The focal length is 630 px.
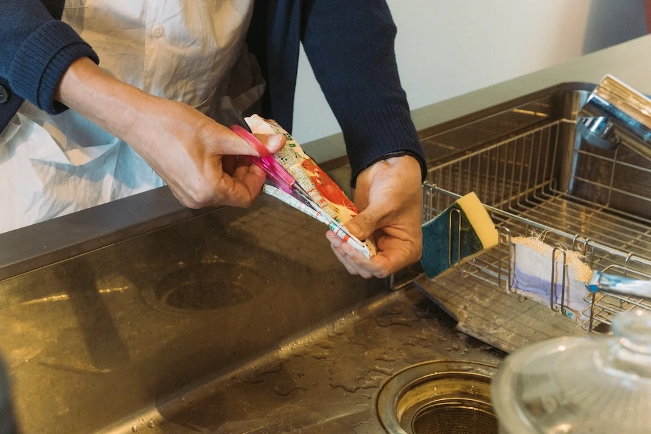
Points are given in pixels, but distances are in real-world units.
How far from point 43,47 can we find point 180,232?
20cm

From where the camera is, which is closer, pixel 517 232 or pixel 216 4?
pixel 216 4

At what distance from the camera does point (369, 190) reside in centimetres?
62

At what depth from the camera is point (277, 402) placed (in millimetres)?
642

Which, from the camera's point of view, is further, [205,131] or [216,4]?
[216,4]

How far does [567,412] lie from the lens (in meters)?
0.29

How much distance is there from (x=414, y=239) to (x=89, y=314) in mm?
306

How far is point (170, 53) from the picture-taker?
679mm

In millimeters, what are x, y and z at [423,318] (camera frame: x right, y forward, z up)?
(119, 766, -123)

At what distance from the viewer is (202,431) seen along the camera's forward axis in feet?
1.99

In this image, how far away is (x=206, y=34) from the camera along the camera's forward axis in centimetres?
68

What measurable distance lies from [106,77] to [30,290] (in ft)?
0.61

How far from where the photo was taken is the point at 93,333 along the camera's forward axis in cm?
57

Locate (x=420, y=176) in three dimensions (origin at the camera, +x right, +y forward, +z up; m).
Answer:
(0.09, 0.63, 0.04)

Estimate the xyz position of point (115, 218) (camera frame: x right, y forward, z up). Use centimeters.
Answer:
(-19, 59, 0)

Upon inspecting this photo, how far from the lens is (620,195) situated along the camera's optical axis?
91 centimetres

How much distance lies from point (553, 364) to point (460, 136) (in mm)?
565

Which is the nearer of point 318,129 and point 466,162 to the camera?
point 466,162

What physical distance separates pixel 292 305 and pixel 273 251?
0.08 m

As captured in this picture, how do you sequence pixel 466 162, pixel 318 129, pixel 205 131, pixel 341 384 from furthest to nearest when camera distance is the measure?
pixel 318 129 → pixel 466 162 → pixel 341 384 → pixel 205 131

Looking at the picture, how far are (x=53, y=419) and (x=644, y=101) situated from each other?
2.01ft

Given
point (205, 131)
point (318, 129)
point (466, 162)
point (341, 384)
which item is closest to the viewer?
point (205, 131)

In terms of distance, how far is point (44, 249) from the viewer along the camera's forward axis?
1.75ft
